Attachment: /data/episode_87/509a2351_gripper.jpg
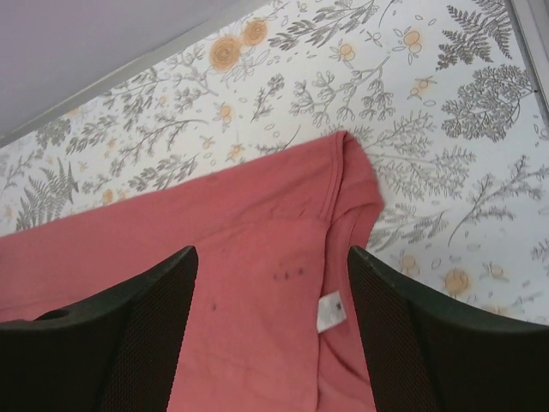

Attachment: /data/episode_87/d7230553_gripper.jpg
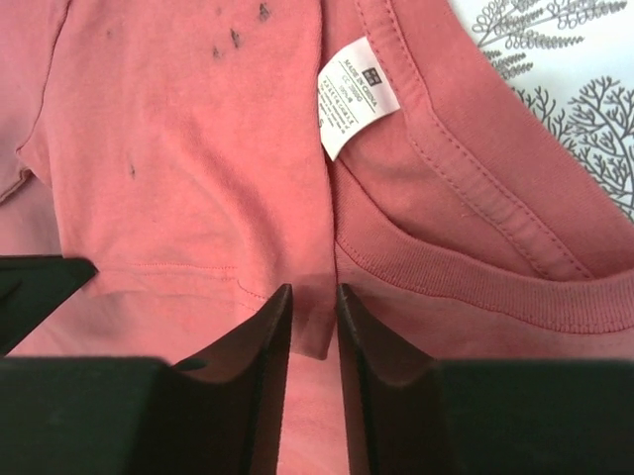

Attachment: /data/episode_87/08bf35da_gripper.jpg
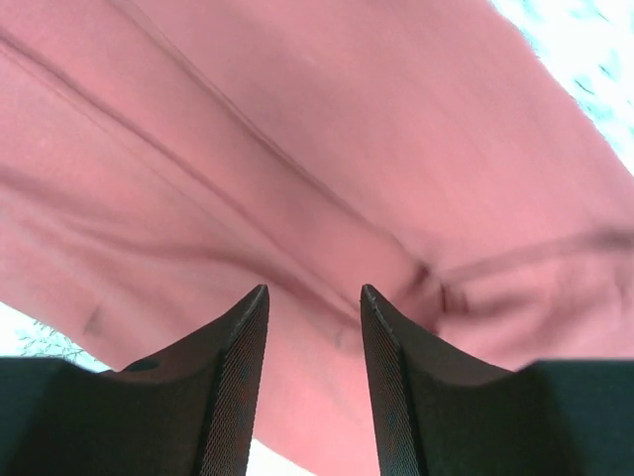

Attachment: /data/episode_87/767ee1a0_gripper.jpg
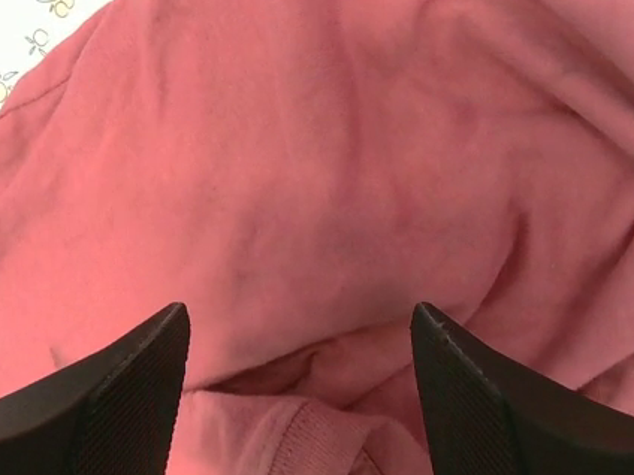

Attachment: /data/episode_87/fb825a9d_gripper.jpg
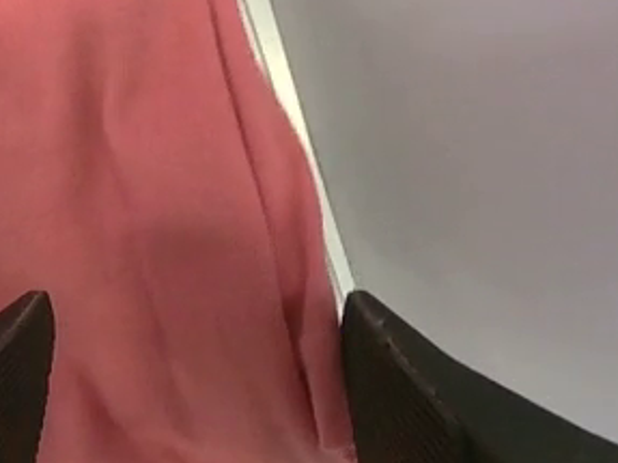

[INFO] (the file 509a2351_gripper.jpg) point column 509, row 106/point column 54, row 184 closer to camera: point column 509, row 106
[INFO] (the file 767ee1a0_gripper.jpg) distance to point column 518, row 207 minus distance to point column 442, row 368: 44 mm
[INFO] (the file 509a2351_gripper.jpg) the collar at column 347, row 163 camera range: 303 mm
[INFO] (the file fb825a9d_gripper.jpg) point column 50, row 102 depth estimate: 166 mm
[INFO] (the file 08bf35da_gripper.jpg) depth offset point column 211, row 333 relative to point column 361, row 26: -74 mm
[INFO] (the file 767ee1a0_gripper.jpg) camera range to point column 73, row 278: 200 mm
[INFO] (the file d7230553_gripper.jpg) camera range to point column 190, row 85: 164 mm
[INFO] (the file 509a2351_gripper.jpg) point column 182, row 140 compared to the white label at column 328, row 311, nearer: the white label at column 328, row 311
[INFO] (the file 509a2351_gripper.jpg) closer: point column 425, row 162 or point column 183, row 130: point column 425, row 162
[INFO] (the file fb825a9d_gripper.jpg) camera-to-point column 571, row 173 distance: 171 mm
